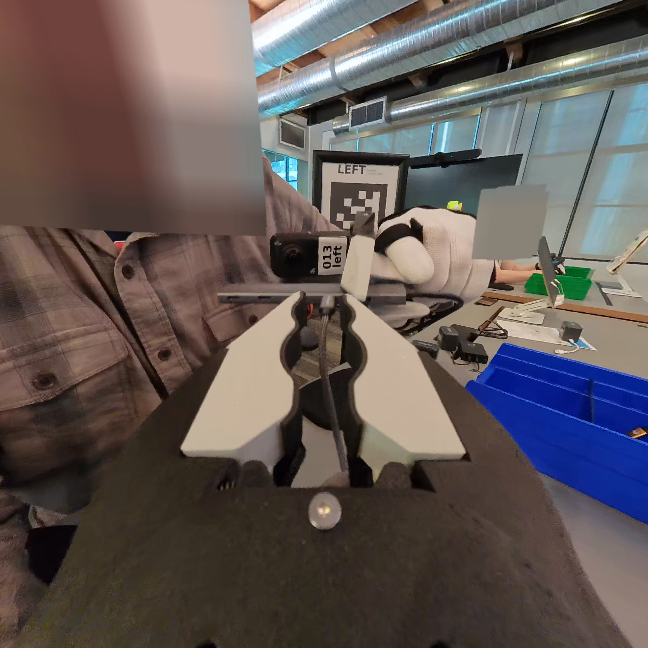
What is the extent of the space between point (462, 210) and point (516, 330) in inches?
110.61

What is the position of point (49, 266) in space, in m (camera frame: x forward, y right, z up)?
(0.223, -0.225, 0.047)

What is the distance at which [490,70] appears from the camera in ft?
11.930

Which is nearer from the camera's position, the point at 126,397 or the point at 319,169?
the point at 126,397

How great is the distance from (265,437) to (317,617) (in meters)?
0.034

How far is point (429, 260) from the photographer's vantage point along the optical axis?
0.582ft

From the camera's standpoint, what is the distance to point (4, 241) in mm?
204

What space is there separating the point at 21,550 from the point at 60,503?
94mm

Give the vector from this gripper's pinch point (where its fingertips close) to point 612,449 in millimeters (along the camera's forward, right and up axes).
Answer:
(151, 321, -155)

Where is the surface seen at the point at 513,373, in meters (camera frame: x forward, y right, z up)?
(0.531, 0.370, -0.096)

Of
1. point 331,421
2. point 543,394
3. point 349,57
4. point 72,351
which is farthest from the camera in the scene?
point 349,57

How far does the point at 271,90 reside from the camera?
400.0 centimetres

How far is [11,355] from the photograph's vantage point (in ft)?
0.672

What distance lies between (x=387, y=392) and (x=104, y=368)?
28.0 cm

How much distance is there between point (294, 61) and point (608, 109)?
13.534 feet

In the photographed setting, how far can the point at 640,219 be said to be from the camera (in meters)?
3.446

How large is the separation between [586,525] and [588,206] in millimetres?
5095

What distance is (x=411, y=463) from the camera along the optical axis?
0.062 m

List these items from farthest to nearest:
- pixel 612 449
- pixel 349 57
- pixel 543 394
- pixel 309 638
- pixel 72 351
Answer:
1. pixel 349 57
2. pixel 543 394
3. pixel 612 449
4. pixel 72 351
5. pixel 309 638

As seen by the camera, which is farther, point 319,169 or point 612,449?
point 319,169

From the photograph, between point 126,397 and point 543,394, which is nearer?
point 126,397

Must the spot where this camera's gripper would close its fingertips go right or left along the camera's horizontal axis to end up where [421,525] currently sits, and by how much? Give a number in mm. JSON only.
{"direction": "right", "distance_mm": 17}

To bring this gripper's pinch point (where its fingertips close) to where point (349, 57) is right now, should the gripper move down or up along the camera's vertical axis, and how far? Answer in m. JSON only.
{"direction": "up", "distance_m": 3.051}

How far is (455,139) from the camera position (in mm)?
4398

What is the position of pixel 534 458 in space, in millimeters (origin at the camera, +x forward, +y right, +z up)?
(367, 284, -181)

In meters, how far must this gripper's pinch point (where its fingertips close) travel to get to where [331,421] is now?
0.085

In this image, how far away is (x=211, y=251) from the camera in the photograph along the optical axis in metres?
0.345
